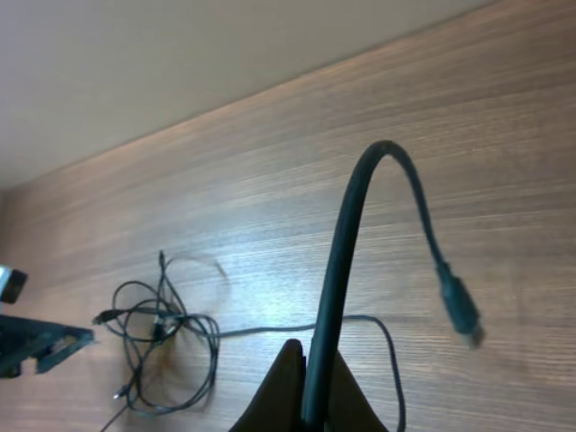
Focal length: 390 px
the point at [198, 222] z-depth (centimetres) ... 57.1
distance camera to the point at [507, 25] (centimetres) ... 39.1
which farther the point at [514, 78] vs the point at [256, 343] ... point at [256, 343]
